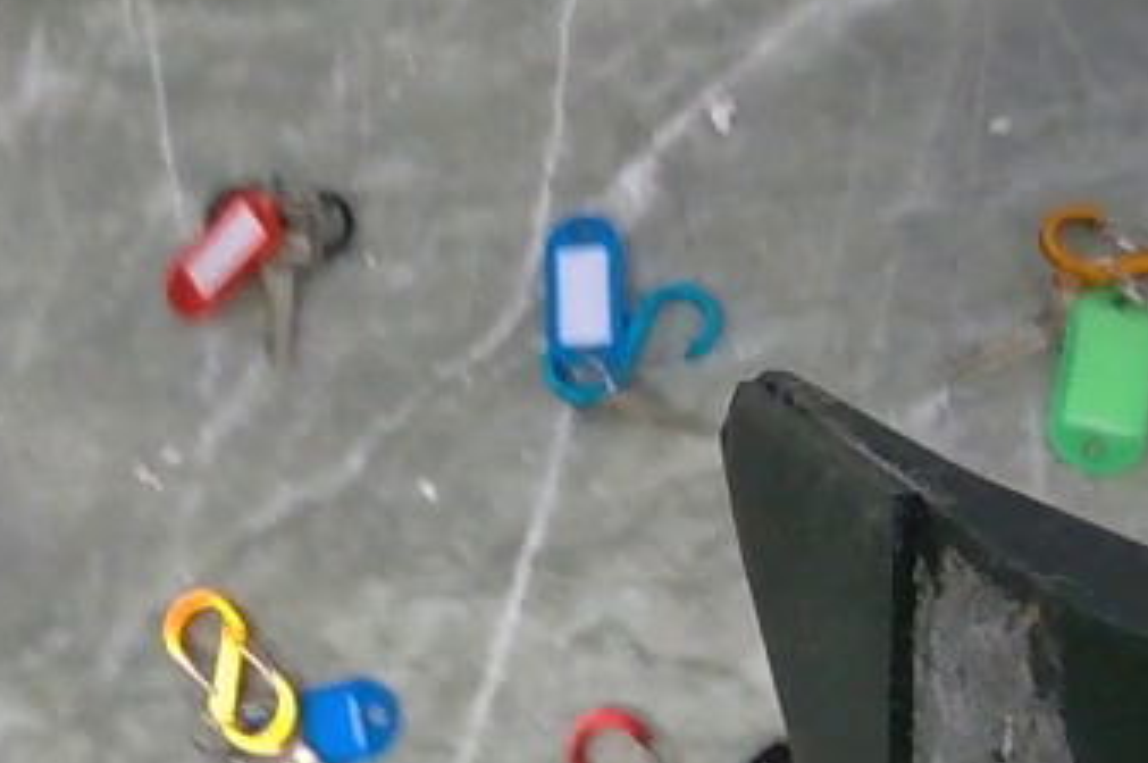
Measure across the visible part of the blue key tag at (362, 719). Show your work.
Physical span ≈ 2.8 cm
Endpoints: (301, 735), (397, 711)
Span in pixels = √((397 - 301)² + (735 - 711)²) = 99 px
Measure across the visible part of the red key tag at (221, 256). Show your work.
Physical span ≈ 4.7 cm
Endpoints: (173, 305), (272, 206)
Span in pixels = √((272 - 173)² + (305 - 206)²) = 140 px
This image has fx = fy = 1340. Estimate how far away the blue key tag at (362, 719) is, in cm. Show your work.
Distance = focal length · physical span / span in pixels = 1340 · 2.8 / 99 = 37.9 cm
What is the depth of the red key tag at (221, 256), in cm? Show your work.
Distance = focal length · physical span / span in pixels = 1340 · 4.7 / 140 = 45.0 cm
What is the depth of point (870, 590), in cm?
11.1
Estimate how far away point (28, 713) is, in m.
0.404
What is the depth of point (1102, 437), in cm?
33.7
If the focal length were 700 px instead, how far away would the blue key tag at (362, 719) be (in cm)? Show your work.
Distance = focal length · physical span / span in pixels = 700 · 2.8 / 99 = 19.8 cm
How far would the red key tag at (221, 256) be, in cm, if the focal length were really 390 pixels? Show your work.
Distance = focal length · physical span / span in pixels = 390 · 4.7 / 140 = 13.1 cm
